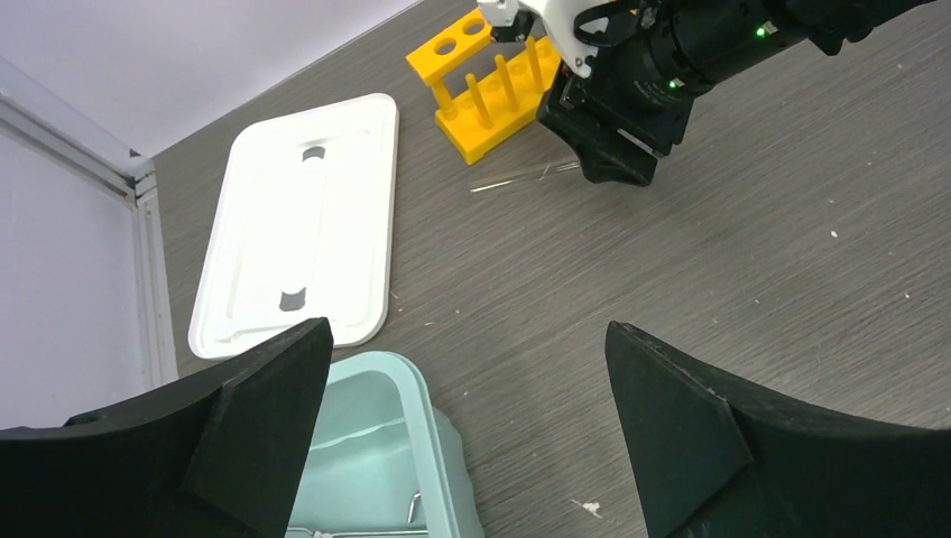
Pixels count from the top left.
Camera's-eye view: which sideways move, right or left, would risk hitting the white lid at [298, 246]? left
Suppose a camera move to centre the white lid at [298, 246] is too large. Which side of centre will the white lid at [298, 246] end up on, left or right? right
